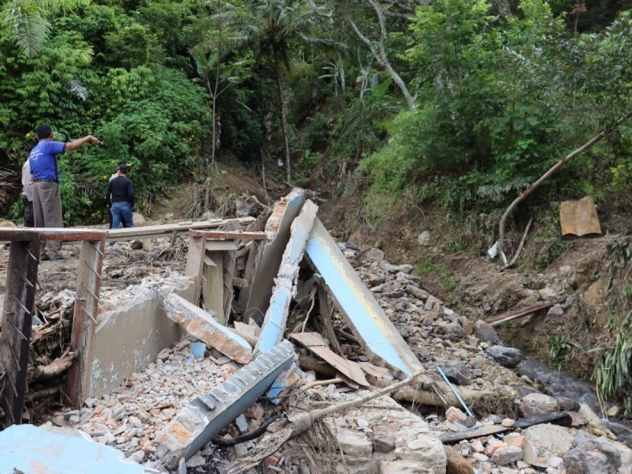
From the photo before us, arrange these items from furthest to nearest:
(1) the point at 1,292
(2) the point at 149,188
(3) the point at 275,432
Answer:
(2) the point at 149,188 > (1) the point at 1,292 > (3) the point at 275,432

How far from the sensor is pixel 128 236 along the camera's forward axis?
460 cm

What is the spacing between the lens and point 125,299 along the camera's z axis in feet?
13.4

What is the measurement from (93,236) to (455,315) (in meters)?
7.11

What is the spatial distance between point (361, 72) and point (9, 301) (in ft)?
55.5

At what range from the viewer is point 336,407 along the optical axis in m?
4.13

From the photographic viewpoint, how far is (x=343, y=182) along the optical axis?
16.6 m

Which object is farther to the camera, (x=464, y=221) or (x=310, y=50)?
(x=310, y=50)

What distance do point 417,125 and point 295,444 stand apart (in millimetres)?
8932

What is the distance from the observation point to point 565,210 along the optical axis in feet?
32.8

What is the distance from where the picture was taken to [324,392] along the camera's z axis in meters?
5.19

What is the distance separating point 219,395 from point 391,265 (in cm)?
854

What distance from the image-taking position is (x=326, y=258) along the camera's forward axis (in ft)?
23.4

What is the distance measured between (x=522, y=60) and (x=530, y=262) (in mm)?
3430

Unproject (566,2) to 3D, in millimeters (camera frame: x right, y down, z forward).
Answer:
(7261, -6810, 16668)

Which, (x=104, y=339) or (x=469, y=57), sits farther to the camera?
(x=469, y=57)

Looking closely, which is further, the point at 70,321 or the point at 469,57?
the point at 469,57

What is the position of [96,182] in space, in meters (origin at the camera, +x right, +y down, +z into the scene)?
(-5.00, -1.23, 12.80)

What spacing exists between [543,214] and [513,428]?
5.58 meters

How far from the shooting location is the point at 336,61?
19.6 metres

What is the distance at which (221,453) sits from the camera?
11.2 ft

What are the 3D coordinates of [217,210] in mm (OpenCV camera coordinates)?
(-2416, -658, 13820)

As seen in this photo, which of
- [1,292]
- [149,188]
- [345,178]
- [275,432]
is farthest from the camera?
[345,178]
